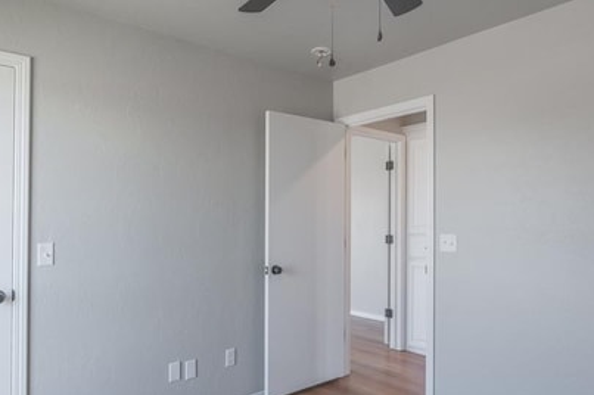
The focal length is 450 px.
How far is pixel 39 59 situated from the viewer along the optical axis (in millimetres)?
2303

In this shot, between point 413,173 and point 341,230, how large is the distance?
130cm

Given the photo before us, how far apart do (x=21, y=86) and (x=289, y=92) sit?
72.6 inches

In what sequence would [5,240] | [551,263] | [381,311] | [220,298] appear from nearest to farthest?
[5,240] → [551,263] → [220,298] → [381,311]

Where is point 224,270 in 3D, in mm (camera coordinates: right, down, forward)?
(-495, 499, 3007)

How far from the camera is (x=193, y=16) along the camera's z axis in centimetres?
257

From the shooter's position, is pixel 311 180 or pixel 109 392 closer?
pixel 109 392

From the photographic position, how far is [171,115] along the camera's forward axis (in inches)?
110

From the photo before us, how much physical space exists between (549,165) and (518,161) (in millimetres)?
171

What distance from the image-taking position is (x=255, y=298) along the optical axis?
3.18 meters

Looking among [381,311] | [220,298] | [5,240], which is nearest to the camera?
[5,240]

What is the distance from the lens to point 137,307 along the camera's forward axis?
257cm

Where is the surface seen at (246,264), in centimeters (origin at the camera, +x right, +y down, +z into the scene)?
(-36, 48, 313)

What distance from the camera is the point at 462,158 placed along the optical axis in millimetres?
2947

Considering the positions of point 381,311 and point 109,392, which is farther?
point 381,311

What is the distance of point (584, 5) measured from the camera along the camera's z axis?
8.08ft

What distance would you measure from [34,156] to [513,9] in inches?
106

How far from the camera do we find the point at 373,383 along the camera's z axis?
3.51m

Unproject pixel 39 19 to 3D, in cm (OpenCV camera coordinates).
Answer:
(-133, -91, 232)

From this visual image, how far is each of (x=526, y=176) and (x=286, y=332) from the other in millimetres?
1862

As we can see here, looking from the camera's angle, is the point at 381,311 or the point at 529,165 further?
the point at 381,311

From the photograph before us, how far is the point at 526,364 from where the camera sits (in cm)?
258

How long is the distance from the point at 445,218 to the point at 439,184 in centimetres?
23
